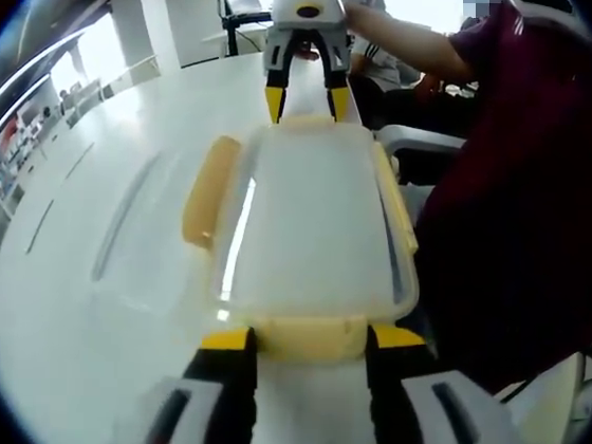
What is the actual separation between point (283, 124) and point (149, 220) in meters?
0.178

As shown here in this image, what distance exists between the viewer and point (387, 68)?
0.810 meters

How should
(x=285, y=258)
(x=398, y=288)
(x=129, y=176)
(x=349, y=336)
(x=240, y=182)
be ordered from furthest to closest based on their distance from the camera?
(x=129, y=176)
(x=240, y=182)
(x=285, y=258)
(x=398, y=288)
(x=349, y=336)

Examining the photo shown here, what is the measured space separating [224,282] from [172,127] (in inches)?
10.97

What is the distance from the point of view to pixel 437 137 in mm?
396

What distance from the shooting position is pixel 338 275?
0.135m

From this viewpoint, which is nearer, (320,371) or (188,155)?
(320,371)

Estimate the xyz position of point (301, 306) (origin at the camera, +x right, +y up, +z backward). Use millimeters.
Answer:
(3, -50, -127)

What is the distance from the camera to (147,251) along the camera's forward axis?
162mm

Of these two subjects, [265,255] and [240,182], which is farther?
[240,182]

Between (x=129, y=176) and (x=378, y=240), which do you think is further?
(x=129, y=176)

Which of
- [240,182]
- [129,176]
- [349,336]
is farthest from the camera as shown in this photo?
[129,176]

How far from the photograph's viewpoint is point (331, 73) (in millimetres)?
205

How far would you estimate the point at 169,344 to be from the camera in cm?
11.8

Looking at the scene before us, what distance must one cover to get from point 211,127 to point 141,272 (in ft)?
0.672

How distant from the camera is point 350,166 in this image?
19.0 centimetres

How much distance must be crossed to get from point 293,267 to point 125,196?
0.726ft

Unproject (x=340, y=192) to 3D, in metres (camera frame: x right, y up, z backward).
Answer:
(0.036, 0.024, -0.176)

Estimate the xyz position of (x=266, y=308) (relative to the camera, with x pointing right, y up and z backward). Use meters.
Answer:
(-0.018, -0.052, -0.128)

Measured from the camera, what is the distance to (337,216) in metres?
0.160

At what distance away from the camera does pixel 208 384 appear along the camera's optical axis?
5.9cm

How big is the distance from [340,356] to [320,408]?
0.037 meters
